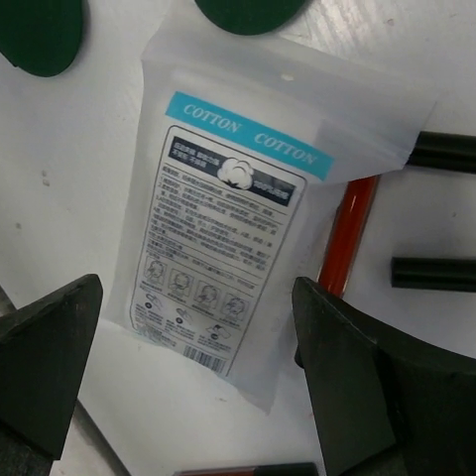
Which of the white blue-printed packet at x=259, y=126 or the dark green disc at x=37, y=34 sits with a smaller gap to the image's lower border?
The white blue-printed packet

If the white blue-printed packet at x=259, y=126 and the dark green disc were accidentally swapped, on which side of the white blue-printed packet at x=259, y=126 would the dark green disc then be, right or left?
Right

If I pad the canvas so the dark green disc ends up centred, which side needs the extra padding, left or right?
Left

